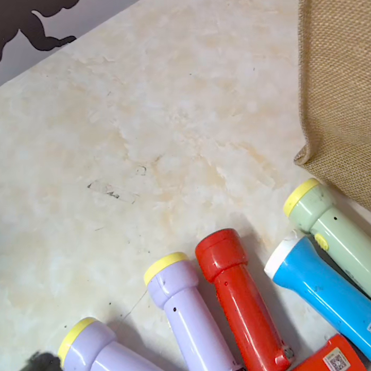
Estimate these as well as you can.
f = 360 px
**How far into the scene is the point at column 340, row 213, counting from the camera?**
Judging by eye, the point at column 340, row 213 is 312 mm from the camera.

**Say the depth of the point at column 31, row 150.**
Relative to the camera, the point at column 31, row 150 sits at a depth of 513 mm.

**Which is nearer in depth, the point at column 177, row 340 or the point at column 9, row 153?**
Between the point at column 177, row 340 and the point at column 9, row 153, the one that comes first in depth is the point at column 177, row 340.

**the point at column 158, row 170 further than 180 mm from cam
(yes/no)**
yes

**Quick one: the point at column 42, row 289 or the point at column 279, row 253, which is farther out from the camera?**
Of the point at column 279, row 253 and the point at column 42, row 289, the more distant from the viewpoint is the point at column 42, row 289.

